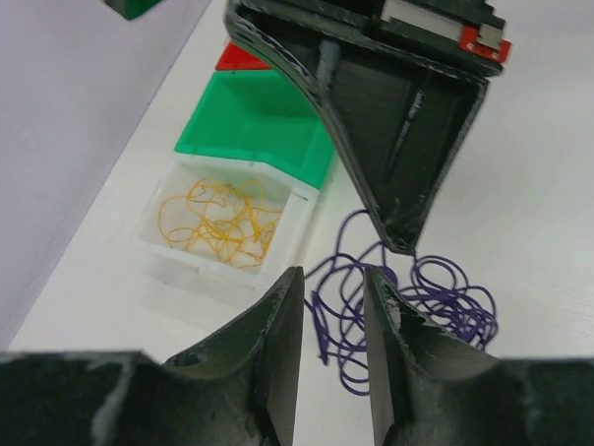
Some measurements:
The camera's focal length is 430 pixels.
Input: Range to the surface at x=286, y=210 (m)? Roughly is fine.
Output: 0.45 metres
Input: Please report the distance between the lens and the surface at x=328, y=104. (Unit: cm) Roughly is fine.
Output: 16 centimetres
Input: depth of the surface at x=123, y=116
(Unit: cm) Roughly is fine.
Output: 73 centimetres
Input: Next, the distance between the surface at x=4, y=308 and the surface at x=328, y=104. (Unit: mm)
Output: 668 millimetres
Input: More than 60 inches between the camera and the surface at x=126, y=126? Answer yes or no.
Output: No
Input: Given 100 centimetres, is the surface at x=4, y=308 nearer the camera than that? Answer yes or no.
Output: Yes
